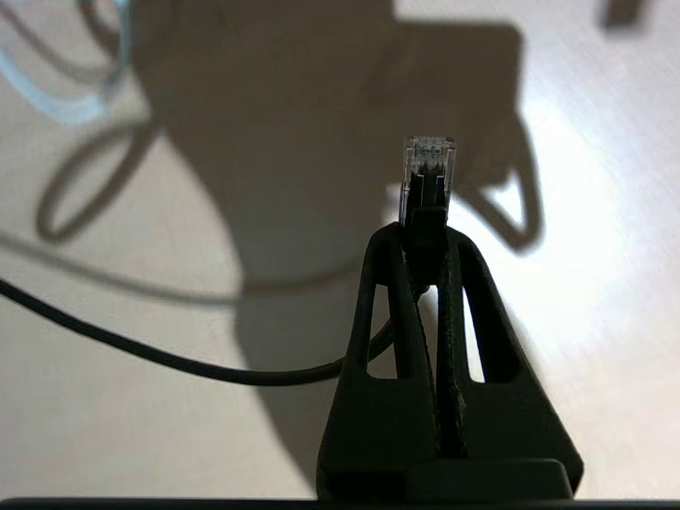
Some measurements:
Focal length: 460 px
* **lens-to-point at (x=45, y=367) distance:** 23.3 centimeters
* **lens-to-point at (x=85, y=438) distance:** 24.4 centimeters
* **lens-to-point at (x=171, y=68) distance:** 17.3 centimeters
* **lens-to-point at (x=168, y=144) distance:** 18.4 centimeters
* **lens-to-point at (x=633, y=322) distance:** 17.7 centimeters
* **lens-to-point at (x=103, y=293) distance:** 21.5 centimeters
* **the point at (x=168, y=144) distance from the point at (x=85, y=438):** 16.2 centimeters
